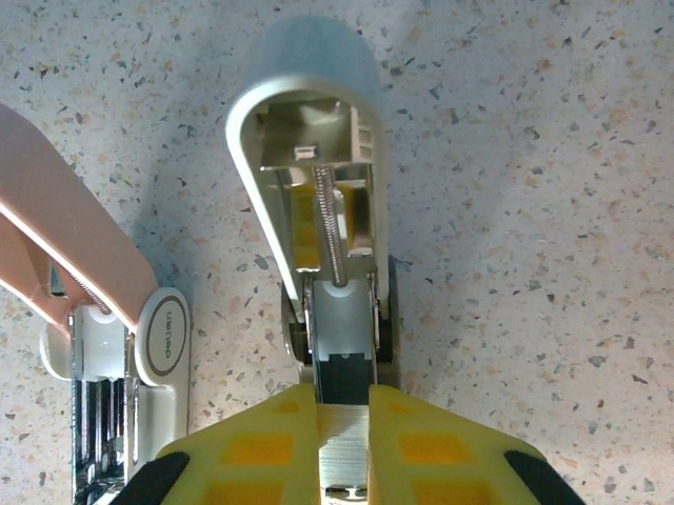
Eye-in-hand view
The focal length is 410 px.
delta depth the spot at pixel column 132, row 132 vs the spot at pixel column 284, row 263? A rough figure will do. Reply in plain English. 4 cm farther.
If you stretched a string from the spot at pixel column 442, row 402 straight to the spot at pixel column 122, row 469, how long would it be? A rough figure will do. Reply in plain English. Roughly 9 cm.
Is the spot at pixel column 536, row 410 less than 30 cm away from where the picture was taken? yes
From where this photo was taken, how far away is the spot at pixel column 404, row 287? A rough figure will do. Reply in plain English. About 12 cm from the camera.
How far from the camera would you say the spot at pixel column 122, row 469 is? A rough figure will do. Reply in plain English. 11 cm, roughly.
